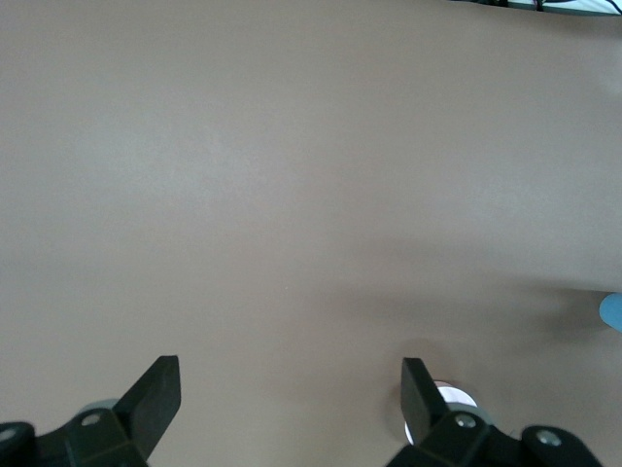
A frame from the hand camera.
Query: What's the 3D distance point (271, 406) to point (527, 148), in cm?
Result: 59.0 cm
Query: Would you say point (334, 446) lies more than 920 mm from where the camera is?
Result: nope
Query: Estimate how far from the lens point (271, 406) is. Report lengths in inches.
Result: 24.6 in
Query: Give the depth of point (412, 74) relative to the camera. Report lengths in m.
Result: 0.583 m
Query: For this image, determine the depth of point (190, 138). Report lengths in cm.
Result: 58.7 cm
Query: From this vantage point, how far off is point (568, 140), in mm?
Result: 594 mm
